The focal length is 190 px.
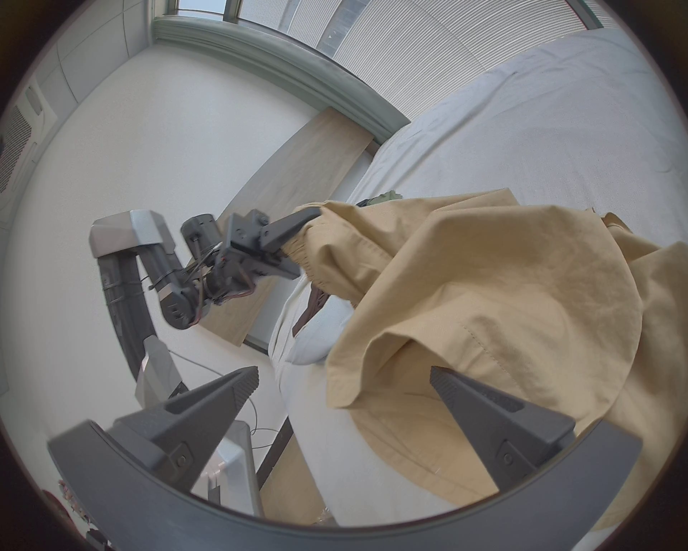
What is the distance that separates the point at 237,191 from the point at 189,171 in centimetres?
29.7

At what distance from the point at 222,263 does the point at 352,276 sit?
15.1 centimetres

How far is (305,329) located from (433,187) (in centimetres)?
39.5

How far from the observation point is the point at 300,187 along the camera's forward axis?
890 mm

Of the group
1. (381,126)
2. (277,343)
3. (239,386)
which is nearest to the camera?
(239,386)

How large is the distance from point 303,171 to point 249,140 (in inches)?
15.18

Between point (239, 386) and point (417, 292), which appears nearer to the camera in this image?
point (239, 386)

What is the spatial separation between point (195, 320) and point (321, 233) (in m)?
0.23

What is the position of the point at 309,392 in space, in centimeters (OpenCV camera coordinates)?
(-6.7, 22.9, 32.5)

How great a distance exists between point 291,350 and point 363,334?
239 mm

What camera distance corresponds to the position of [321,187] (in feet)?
3.06

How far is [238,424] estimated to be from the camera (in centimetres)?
29.5

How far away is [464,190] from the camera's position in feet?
0.86

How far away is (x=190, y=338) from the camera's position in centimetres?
69.1

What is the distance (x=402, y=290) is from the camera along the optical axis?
0.13m

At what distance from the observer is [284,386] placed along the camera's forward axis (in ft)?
1.44

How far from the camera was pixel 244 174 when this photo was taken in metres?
0.83

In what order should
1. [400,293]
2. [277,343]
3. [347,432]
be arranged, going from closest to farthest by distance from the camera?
[400,293] → [347,432] → [277,343]

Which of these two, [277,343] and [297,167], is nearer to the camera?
[277,343]

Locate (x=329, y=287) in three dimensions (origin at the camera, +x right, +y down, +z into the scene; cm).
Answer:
(-1.3, 1.1, 17.5)

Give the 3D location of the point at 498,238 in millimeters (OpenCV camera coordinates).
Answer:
(109, -26, 104)

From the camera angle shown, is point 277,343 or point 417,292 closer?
point 417,292

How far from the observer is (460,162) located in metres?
0.30
